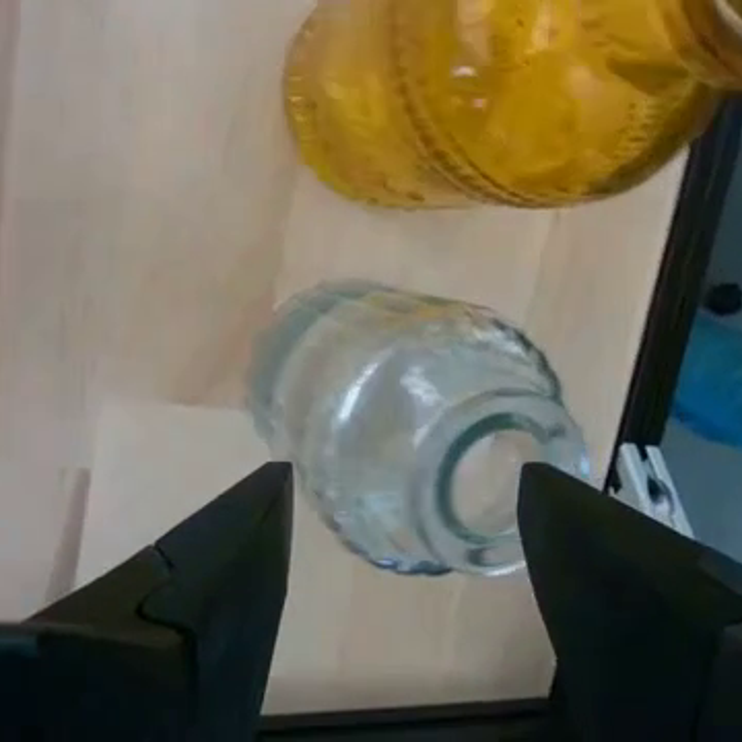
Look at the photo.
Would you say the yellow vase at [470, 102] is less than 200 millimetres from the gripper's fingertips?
Yes
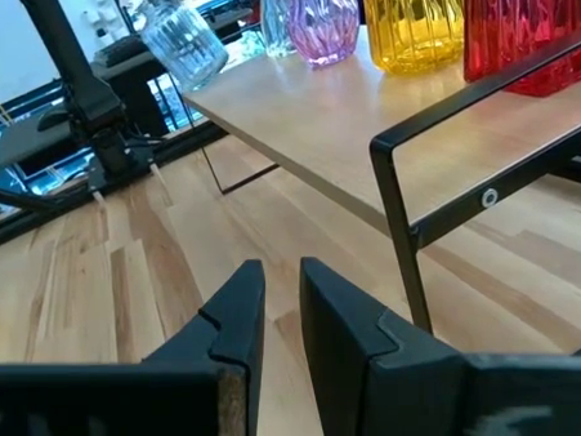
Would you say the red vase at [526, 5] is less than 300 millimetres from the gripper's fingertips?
Yes
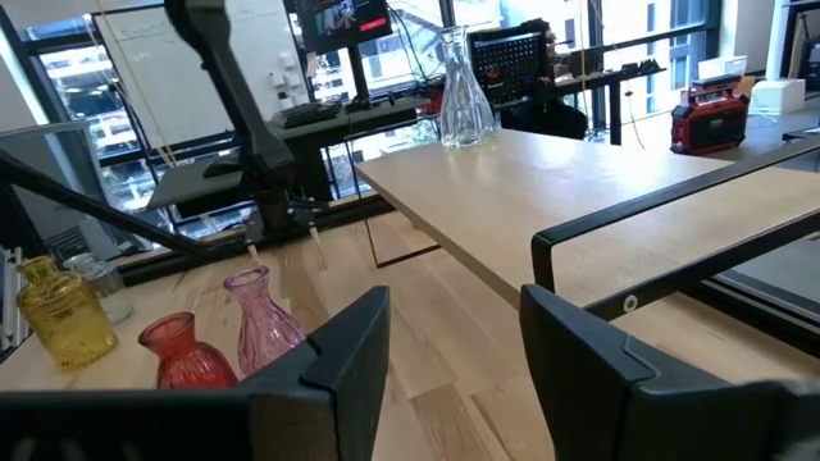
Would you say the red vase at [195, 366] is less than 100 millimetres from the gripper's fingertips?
No
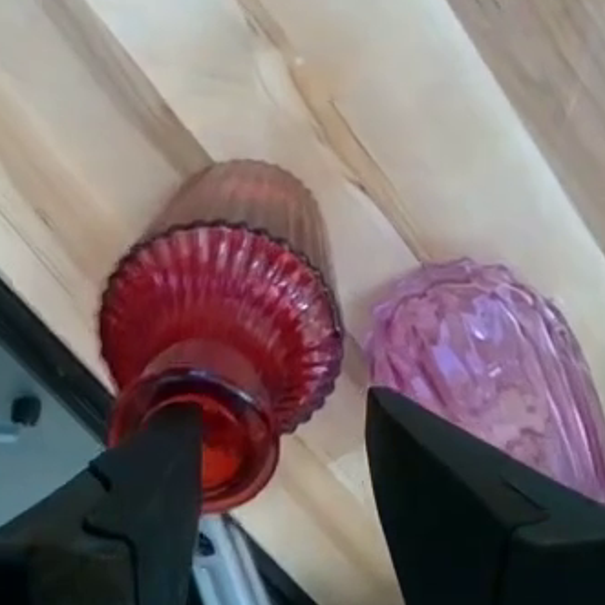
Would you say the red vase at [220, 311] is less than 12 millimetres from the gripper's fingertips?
No
